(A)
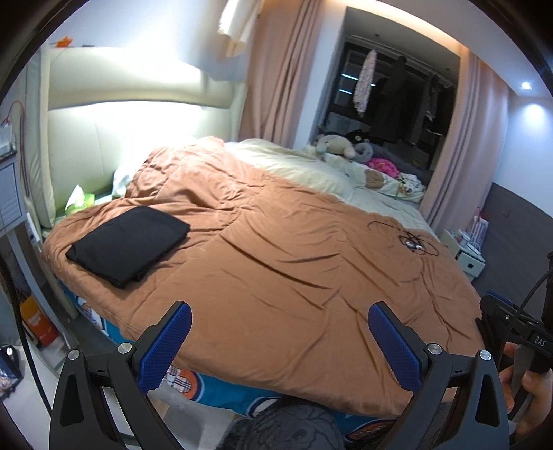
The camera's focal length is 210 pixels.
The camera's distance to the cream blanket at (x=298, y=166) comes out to 118.4 centimetres.
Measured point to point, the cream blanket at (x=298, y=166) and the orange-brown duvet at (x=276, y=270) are 84.5 centimetres apart.
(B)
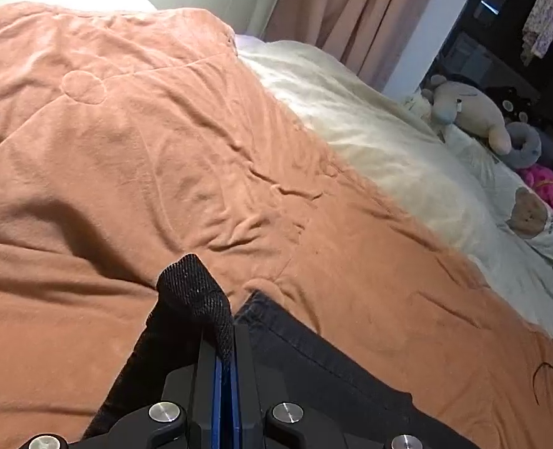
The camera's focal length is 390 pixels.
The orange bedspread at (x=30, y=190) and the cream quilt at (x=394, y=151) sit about 74.9 centimetres from each other.
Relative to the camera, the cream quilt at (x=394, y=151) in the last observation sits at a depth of 83.7 centimetres.
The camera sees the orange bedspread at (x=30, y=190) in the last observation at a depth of 27.9 centimetres.
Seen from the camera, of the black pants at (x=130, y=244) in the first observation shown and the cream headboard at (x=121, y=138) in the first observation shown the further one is the cream headboard.
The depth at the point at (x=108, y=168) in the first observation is 61.8 centimetres.
